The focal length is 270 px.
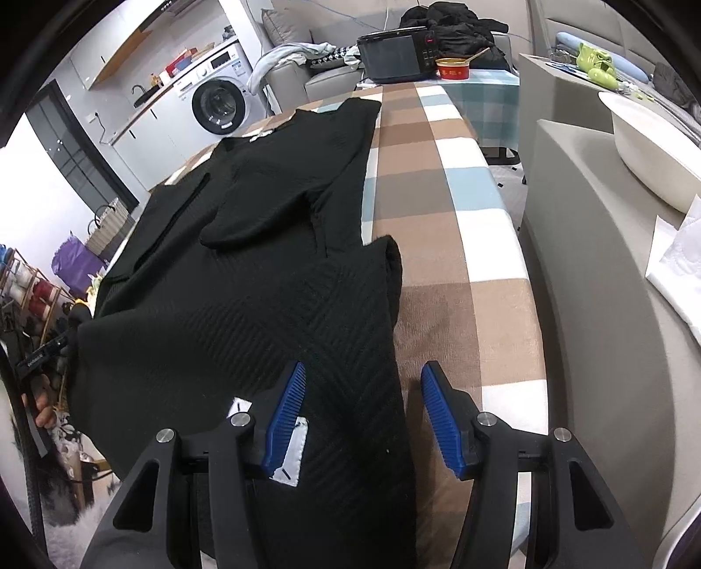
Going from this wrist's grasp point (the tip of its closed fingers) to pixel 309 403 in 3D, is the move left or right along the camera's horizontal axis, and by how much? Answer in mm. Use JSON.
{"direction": "left", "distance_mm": 28}

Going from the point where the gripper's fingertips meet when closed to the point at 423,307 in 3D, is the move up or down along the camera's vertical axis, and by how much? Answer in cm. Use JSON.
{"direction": "up", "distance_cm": 3.4}

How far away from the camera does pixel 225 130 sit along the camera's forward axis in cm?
151.9

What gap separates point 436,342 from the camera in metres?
0.145

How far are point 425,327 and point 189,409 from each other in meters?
0.180

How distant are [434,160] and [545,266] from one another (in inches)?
5.81

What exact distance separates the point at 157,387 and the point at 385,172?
296 mm

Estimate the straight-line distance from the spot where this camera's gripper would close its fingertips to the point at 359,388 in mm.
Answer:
8

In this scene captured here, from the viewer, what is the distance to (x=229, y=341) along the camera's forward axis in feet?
0.526

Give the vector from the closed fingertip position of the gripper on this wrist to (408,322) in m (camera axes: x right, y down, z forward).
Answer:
(0.027, -0.025, 0.026)

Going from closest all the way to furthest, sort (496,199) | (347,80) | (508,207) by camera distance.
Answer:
1. (496,199)
2. (508,207)
3. (347,80)

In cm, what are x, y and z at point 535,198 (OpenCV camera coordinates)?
(16.8, -10.1, 20.6)

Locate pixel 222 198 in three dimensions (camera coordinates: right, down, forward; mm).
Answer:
(-181, -136, 298)

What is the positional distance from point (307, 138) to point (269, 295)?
0.886ft

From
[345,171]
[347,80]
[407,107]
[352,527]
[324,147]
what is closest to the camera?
[352,527]

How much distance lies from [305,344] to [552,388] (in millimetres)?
201

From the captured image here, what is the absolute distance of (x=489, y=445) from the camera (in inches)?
2.45

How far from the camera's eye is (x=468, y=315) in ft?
0.483

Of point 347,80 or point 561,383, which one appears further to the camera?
point 347,80

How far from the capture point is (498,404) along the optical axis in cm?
11.7

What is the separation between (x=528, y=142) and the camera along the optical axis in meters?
0.564

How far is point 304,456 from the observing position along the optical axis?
12.2 centimetres

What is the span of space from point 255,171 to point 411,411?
1.066 feet

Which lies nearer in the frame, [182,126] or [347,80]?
[347,80]

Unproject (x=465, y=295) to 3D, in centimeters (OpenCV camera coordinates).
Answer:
(6.3, -0.4, 15.4)

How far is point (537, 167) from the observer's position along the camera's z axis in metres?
0.185

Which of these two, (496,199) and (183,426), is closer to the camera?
(183,426)
